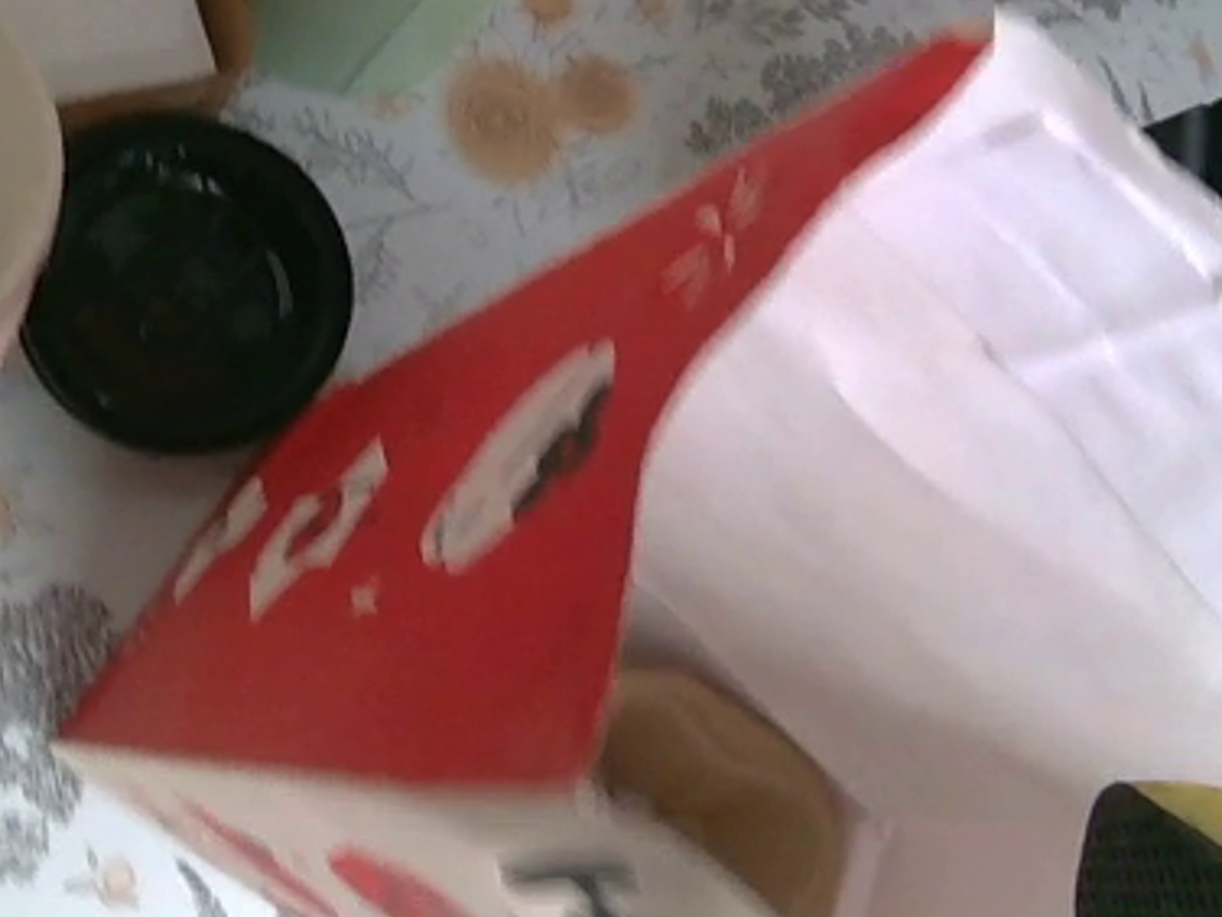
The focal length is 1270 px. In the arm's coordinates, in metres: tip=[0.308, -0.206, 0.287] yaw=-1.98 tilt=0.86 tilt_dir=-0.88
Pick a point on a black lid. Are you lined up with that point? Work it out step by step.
Black lid: pixel (186, 317)
Going straight down, the gripper lands at: (32, 787)
Error right in the image ≈ 0.027 m
Error up in the image ≈ 0.125 m
Image right, in the arm's axes = (cos(yaw), sin(yaw)) = (cos(-1.98), sin(-1.98)) = (-0.398, -0.917)
Image up, in the arm's axes = (-sin(yaw), cos(yaw)) = (0.917, -0.398)
Move = error right · image right + error up · image up = 0.027 · (-0.398, -0.917) + 0.125 · (0.917, -0.398) = (0.104, -0.075) m
Goal = tip + move = (0.308, -0.206) + (0.104, -0.075) = (0.412, -0.281) m
Length of the move = √(0.104² + (-0.075)²) = 0.128 m
Lined up (within 0.02 m)? 0.128 ≥ 0.02, so no
